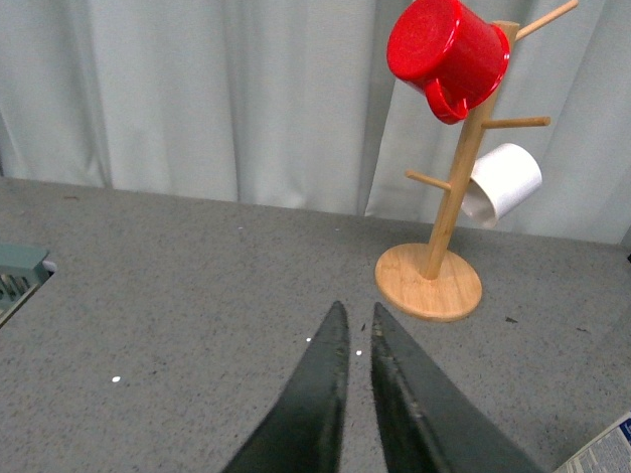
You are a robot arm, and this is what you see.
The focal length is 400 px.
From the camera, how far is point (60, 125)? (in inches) 22.8 inches.
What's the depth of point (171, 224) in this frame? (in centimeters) 56.5 centimeters.
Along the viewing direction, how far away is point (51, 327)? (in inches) 16.1 inches.
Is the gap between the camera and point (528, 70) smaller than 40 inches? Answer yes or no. Yes.
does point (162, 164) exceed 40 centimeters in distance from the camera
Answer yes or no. Yes.
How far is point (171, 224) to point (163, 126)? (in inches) 5.5 inches.
